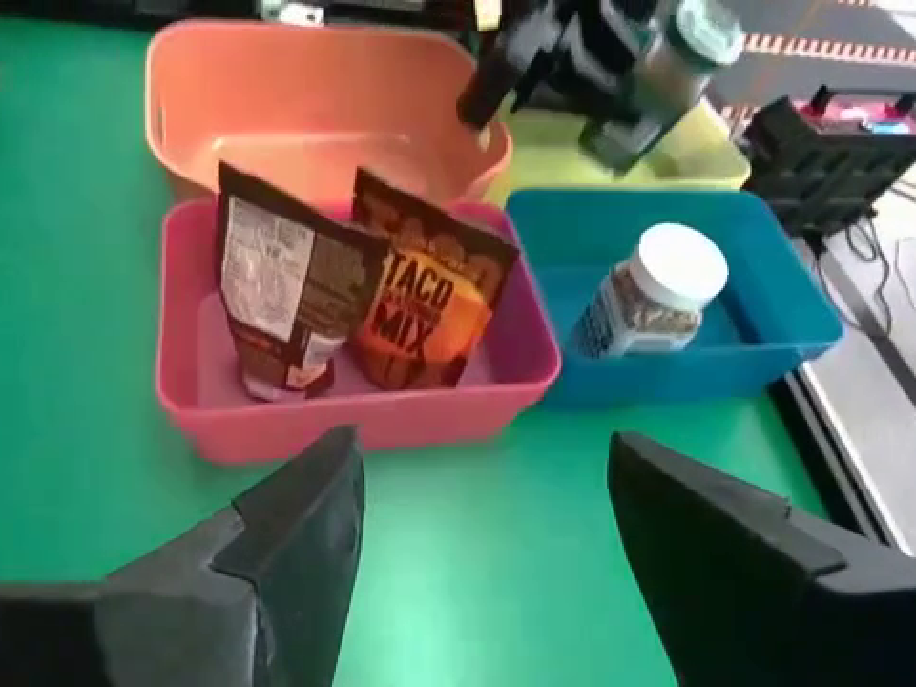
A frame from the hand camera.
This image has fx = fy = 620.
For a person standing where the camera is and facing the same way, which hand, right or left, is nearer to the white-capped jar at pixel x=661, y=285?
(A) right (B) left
(A)
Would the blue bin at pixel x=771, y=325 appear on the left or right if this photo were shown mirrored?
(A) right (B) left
(B)
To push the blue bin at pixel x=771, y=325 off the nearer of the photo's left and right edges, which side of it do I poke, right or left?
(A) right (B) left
(B)
